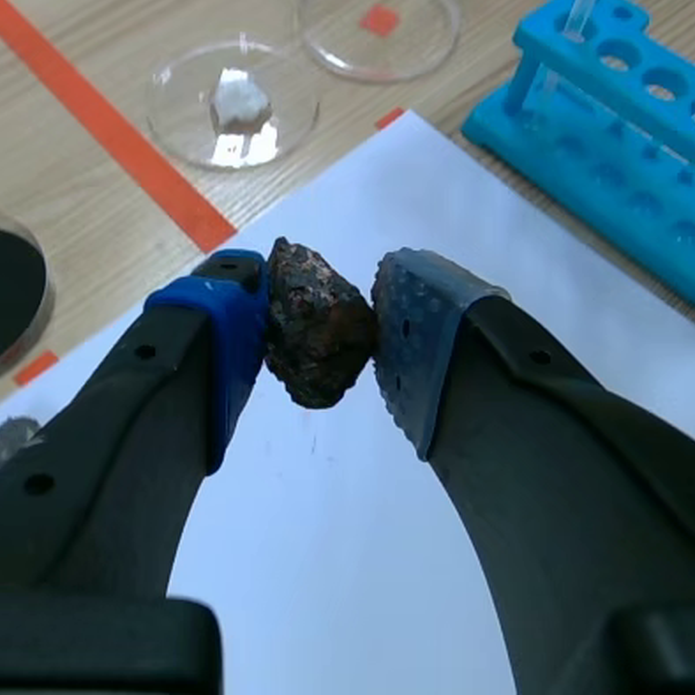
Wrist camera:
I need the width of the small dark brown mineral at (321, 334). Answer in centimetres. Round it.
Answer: 2 centimetres
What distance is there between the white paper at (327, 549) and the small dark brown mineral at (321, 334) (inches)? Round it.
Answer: 6 inches
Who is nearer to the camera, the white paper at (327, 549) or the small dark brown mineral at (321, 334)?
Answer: the small dark brown mineral
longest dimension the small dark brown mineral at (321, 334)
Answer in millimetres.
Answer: 30 millimetres
